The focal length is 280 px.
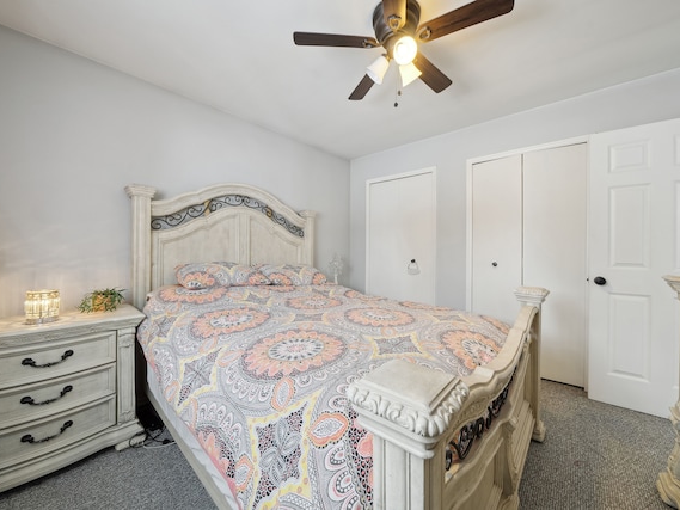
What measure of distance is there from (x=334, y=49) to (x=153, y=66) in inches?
53.1

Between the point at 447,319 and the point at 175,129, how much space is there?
2609mm

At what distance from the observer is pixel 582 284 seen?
2304 mm

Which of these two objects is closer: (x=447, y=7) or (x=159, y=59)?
(x=447, y=7)

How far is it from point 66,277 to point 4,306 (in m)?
0.31

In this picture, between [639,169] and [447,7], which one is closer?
[447,7]

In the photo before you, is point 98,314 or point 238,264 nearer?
point 98,314

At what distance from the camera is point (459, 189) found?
294 centimetres

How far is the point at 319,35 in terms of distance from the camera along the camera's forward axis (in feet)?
4.58

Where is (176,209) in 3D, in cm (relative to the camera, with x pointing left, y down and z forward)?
(135, -37, 230)

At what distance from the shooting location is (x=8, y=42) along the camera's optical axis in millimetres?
1715

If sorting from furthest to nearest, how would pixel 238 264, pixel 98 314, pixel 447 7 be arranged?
pixel 238 264
pixel 98 314
pixel 447 7

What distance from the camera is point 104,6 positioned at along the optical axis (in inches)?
60.9

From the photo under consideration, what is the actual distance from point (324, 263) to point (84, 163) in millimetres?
2425

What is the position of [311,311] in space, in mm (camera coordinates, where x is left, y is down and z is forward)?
(177, 352, 1723)

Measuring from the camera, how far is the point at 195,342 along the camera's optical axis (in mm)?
1291

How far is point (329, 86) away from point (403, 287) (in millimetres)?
2335

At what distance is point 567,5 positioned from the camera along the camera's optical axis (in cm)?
143

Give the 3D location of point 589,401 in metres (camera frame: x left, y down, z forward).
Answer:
(-1.94, 1.14, 2.10)

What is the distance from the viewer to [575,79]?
2.05 metres

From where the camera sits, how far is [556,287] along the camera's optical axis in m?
2.41

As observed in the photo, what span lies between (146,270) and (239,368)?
1598 mm

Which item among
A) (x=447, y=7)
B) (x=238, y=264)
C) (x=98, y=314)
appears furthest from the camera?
(x=238, y=264)
